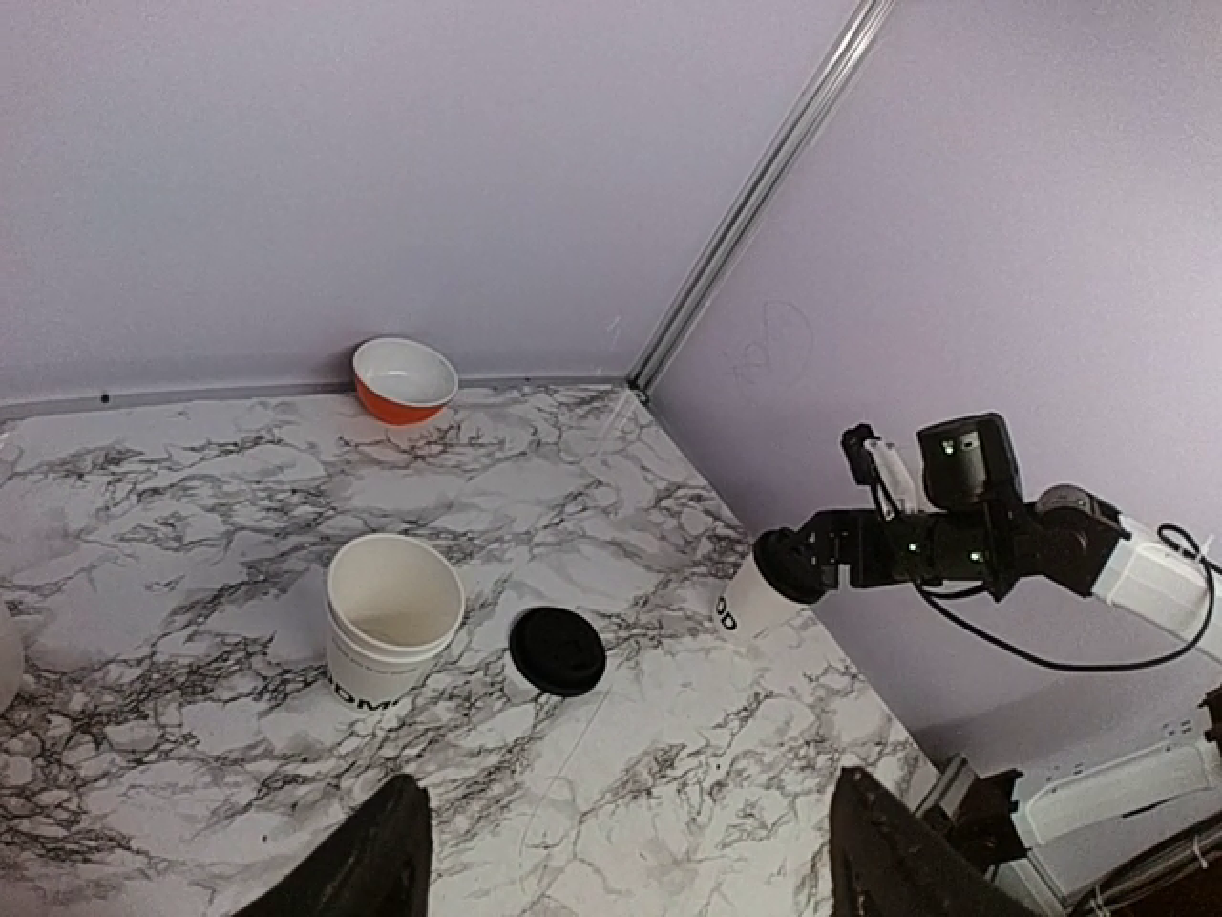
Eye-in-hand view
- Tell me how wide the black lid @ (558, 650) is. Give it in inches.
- That'd be about 3.3 in.
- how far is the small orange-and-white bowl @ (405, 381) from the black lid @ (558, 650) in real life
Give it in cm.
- Somewhere around 35.3 cm.
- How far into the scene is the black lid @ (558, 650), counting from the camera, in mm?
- 539 mm, roughly.
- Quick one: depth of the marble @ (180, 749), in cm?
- Approximately 33.7 cm.
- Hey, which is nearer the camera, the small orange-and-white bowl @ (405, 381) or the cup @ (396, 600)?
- The cup is in front.
